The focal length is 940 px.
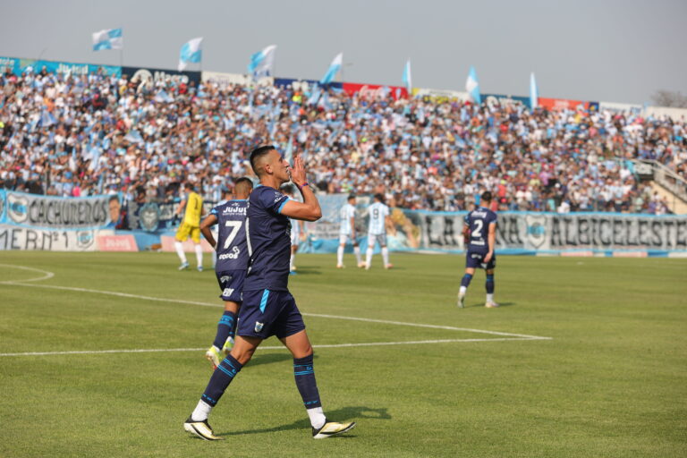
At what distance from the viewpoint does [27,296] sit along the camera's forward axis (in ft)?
57.6

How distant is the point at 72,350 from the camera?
11.2 m

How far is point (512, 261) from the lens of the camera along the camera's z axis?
37031mm

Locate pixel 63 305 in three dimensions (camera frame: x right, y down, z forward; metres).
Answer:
(-4.81, 1.31, 16.23)

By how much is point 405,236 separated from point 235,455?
1449 inches

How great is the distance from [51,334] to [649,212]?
42.5 metres

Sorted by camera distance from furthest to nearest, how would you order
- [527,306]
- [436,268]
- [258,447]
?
[436,268] → [527,306] → [258,447]

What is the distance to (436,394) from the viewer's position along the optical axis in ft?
29.2

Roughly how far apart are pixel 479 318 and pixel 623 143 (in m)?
48.4

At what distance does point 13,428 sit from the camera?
22.8 feet

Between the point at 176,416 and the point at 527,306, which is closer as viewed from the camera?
the point at 176,416

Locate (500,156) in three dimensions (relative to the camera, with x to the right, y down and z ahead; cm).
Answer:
(920, -422, 5534)

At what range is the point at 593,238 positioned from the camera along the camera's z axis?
45.6m

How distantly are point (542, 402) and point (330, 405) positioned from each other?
1.96 metres

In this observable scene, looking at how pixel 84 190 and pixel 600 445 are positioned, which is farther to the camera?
pixel 84 190

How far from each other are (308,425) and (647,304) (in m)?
13.7

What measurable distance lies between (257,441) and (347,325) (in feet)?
25.8

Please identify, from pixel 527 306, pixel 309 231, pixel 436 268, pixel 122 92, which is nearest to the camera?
pixel 527 306

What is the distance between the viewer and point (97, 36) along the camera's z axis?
178ft

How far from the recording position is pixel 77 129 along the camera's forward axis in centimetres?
4472

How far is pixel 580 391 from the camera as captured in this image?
365 inches

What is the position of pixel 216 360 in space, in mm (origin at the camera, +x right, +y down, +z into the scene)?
(-1261, 1297, 9344)

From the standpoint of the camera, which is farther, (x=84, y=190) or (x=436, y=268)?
(x=84, y=190)
